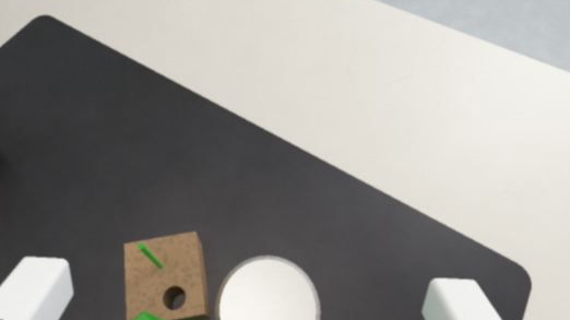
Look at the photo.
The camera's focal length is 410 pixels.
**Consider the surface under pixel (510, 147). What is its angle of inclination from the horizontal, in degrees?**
0°.

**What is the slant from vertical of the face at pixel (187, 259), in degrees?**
90°.

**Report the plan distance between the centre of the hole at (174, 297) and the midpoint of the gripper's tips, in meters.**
0.064 metres.

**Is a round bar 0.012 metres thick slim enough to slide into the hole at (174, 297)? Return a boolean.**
True

